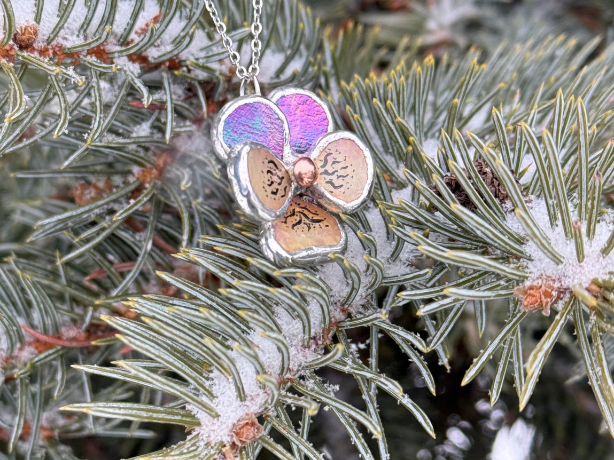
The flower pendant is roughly 2.2cm across.
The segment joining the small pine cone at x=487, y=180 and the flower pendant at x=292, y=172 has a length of 3.1cm.
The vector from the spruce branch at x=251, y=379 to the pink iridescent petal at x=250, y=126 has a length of 4.5cm.
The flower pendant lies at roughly 16.8cm from the camera.
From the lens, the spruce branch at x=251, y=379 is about 14.7cm away.
